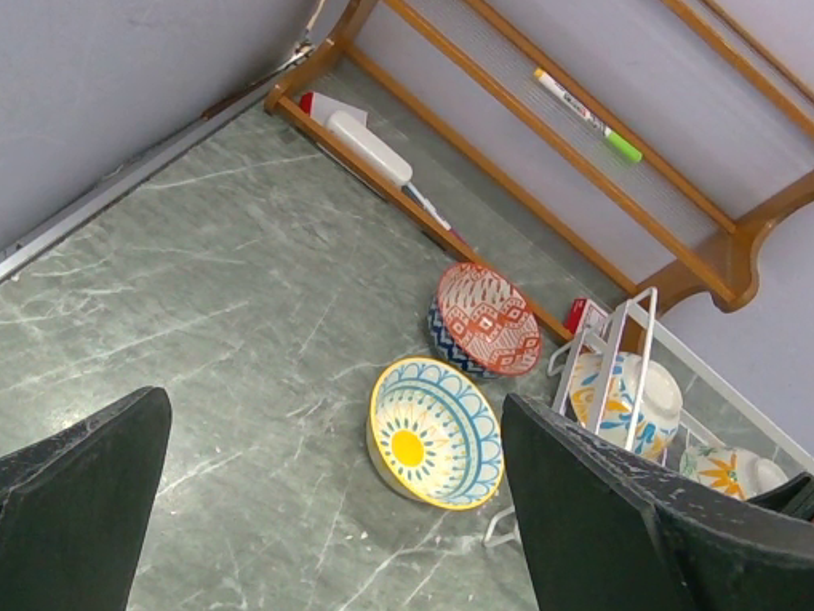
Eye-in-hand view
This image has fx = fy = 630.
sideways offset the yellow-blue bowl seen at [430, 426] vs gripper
Approximately 7.3 centimeters right.
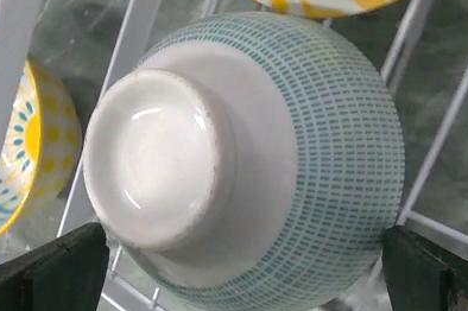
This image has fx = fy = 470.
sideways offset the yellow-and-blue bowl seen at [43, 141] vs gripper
Approximately 10.5 centimeters left.
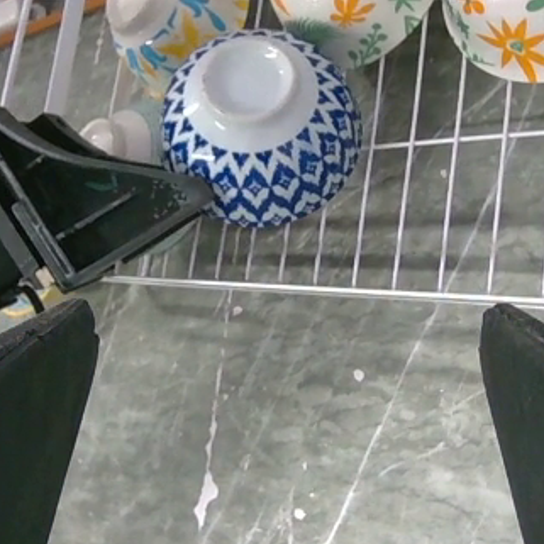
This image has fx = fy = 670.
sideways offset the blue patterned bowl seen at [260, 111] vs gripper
Approximately 2.4 centimeters left.
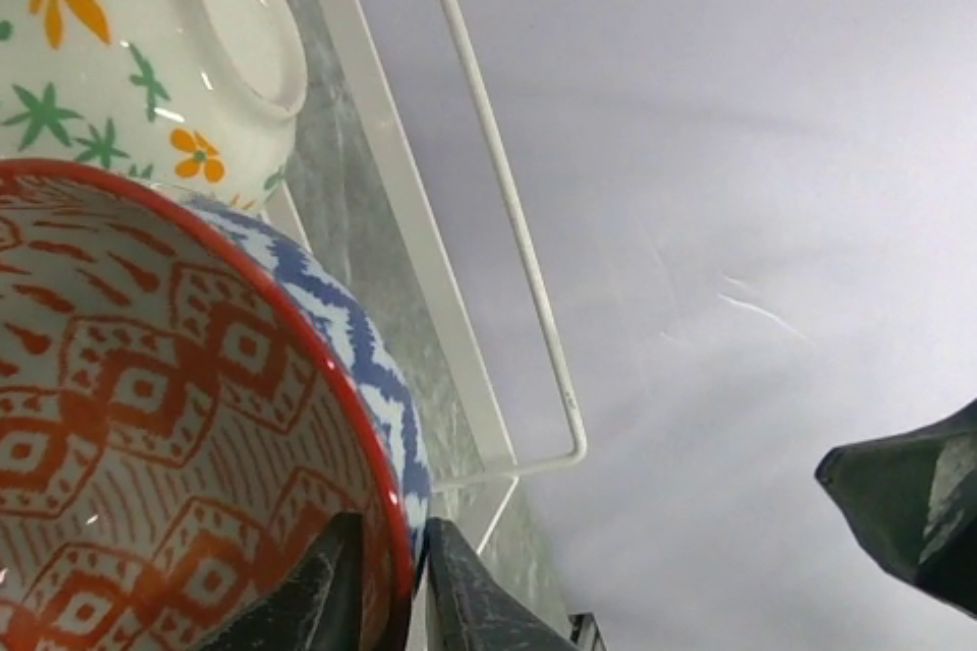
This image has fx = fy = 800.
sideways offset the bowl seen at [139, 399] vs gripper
Approximately 5.9 centimeters left.
